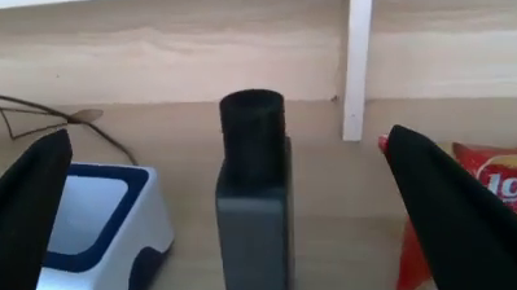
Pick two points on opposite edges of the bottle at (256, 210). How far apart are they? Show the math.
Actual size ≈ 3.6 cm
Edges: (217, 211), (289, 210)
Size in the image = sqrt((289 - 217)^2 + (211 - 210)^2) = 72 px
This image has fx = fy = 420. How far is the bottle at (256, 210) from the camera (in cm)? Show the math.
Depth = focal length * actual size / size in the image = 420 * 3.6 / 72 = 21.0 cm
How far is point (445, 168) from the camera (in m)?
0.105
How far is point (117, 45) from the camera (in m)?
0.545
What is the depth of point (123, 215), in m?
0.269
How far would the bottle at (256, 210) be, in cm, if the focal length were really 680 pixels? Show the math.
Depth = focal length * actual size / size in the image = 680 * 3.6 / 72 = 34.0 cm
